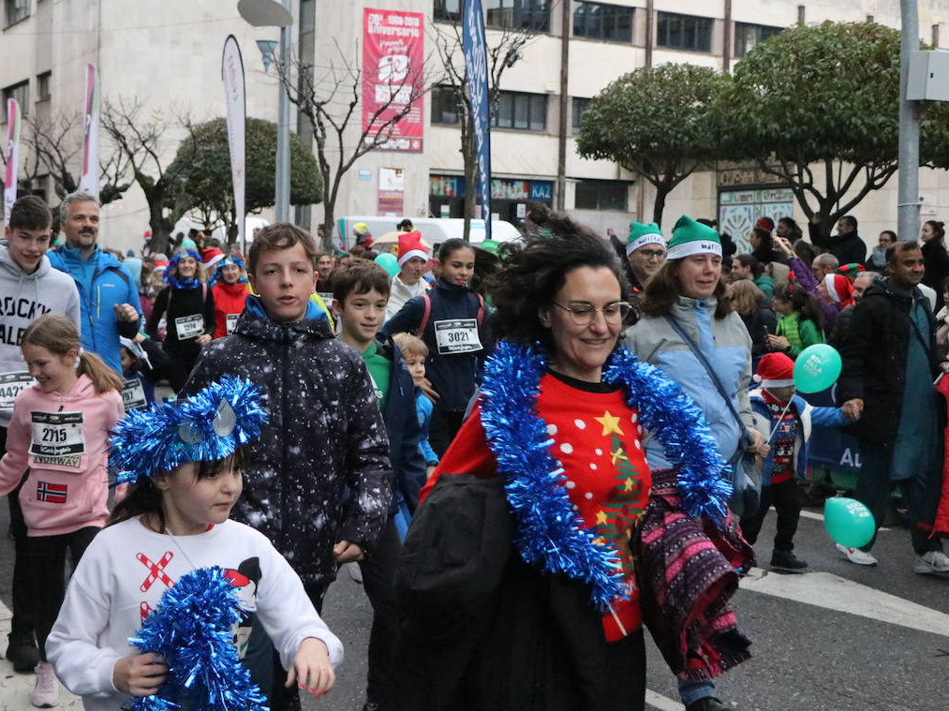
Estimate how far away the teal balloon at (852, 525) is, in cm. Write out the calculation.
Edges: (823, 521), (875, 521)
True size ≈ 28.7 cm
Size in the image = 875 − 823 = 52 px
Focal length ≈ 1160 px
Distance = focal length × true size / size in the image = 1160 × 28.7 / 52 = 640.2 cm
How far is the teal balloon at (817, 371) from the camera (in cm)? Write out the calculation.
Edges: (817, 343), (817, 393)
True size ≈ 28.0 cm
Size in the image = 393 − 343 = 50 px
Distance = focal length × true size / size in the image = 1160 × 28.0 / 50 = 649.6 cm
